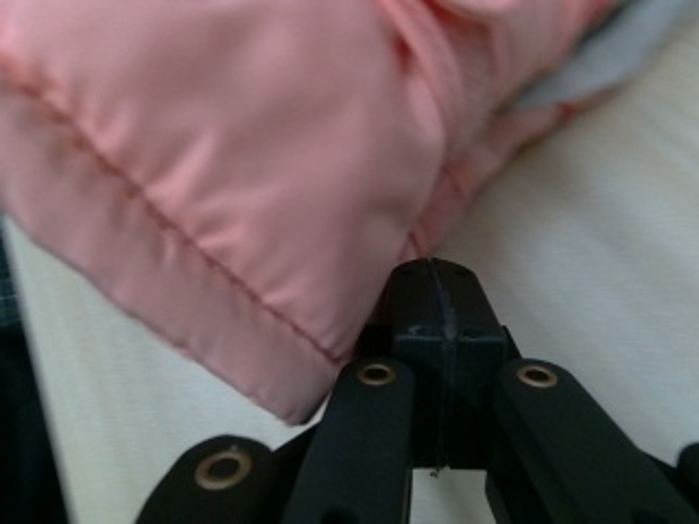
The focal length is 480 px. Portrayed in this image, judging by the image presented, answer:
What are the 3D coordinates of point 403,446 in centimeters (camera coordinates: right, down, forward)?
(0.6, 2.1, 5.4)

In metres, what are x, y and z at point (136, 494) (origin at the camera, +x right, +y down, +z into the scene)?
(-0.055, 0.061, 0.127)

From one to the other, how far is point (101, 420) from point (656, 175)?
16.9 centimetres

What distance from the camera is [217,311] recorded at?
0.08 m

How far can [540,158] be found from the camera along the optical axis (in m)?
0.14

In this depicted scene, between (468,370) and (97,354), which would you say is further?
(97,354)

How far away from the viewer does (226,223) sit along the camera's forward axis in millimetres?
78

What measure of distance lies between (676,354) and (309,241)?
0.09 meters

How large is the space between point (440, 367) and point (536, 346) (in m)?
0.05

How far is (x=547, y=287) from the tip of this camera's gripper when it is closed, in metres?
0.04

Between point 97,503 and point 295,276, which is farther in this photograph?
point 97,503

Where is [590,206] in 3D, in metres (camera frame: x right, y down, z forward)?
(0.066, -0.015, 0.126)

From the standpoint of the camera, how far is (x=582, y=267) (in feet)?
0.39

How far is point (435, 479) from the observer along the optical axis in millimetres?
97

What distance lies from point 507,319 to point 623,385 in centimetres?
3.0

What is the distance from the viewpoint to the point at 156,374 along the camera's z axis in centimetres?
14.0

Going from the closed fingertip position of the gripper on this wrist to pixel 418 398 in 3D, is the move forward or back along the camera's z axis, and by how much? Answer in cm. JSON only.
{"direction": "back", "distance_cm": 3.7}

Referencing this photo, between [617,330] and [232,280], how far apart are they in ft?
0.30

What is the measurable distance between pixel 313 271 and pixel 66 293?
0.12m

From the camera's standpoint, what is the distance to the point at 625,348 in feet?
0.36

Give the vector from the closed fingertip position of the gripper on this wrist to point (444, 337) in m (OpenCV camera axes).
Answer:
(-0.002, 0.005, -0.039)

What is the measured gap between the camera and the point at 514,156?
0.14 meters

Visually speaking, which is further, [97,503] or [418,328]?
[97,503]

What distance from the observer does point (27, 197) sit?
69 millimetres

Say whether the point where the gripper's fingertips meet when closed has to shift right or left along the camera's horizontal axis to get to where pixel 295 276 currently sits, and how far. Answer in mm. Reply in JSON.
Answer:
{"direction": "left", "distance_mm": 25}

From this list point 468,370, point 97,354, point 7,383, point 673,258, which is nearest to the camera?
point 468,370

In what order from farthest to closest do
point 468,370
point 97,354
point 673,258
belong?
point 97,354 → point 673,258 → point 468,370
